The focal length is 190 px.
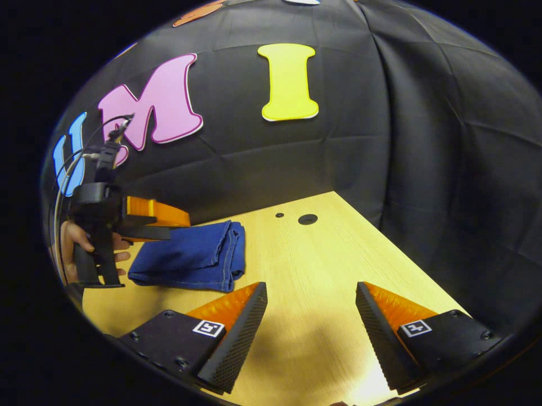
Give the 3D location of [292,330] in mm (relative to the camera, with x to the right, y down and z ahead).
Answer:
(20, 218, 208)

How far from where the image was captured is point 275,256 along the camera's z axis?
38.1cm

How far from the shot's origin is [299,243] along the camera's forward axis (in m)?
0.40

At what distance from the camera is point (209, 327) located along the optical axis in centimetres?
6.7

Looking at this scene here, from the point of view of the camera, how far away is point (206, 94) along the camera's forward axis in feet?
1.22

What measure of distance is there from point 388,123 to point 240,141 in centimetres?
51.2

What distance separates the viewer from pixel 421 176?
442mm

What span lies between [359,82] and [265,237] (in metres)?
0.61

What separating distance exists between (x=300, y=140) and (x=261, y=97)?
0.18 metres

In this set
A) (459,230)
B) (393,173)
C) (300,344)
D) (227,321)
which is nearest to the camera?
(227,321)

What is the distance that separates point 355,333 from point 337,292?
0.09m

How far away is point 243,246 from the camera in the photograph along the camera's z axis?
16.64 inches

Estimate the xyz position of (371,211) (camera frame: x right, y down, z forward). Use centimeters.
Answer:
(41.9, 4.1, 67.1)

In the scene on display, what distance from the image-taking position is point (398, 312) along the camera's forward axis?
6.9 cm

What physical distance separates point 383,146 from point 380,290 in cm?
61.7

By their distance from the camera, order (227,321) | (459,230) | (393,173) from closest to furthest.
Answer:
1. (227,321)
2. (459,230)
3. (393,173)

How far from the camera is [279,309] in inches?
9.94

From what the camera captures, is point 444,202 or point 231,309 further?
point 444,202

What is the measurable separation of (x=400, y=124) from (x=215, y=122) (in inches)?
22.80

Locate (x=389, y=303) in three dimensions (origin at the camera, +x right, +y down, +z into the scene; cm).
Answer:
(7.4, 7.7, 8.3)

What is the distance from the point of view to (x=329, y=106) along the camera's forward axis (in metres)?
0.44

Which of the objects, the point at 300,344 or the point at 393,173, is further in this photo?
the point at 393,173

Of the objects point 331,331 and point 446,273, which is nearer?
point 331,331
